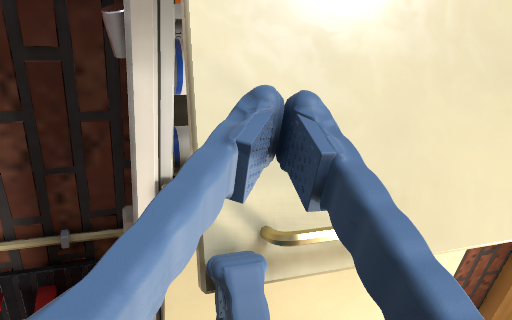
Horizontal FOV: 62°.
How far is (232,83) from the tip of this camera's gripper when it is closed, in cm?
12.1

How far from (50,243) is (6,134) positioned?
216 millimetres

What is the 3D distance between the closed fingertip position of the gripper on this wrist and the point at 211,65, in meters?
0.124

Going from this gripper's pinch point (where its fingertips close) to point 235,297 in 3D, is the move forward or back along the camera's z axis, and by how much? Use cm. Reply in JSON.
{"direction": "forward", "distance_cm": 7.5}

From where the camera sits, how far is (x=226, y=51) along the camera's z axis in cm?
28.7

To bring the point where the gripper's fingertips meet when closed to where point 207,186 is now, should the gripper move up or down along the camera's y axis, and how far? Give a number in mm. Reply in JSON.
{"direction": "down", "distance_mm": 23}

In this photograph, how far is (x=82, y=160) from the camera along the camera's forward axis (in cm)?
71.6

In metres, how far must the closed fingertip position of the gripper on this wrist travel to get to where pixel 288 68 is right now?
0.136

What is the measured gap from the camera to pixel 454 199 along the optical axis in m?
0.354

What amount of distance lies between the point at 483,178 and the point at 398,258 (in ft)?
0.996

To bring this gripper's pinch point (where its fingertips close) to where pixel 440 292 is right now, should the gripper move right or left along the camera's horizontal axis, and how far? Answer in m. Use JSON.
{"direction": "right", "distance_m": 0.031}

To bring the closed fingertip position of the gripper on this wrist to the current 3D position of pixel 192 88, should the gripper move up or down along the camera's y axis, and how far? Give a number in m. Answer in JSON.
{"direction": "up", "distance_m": 0.032}

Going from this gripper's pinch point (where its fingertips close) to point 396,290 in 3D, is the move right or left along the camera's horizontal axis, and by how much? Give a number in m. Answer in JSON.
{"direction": "right", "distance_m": 0.025}

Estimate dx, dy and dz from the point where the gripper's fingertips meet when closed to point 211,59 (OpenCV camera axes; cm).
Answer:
(-4.0, -5.1, 10.8)

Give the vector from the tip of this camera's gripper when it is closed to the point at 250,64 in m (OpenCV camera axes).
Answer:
(-0.014, -0.050, 0.117)

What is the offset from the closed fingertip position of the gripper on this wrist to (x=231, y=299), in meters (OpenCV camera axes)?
(-0.024, 0.098, 0.075)

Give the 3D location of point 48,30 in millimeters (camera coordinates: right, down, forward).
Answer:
(-290, -181, 593)

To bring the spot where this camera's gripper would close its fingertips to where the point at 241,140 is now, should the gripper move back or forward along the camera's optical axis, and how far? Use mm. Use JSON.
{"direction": "back", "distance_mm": 41}

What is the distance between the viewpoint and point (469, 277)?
52.38 inches

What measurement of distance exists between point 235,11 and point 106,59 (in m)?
0.415
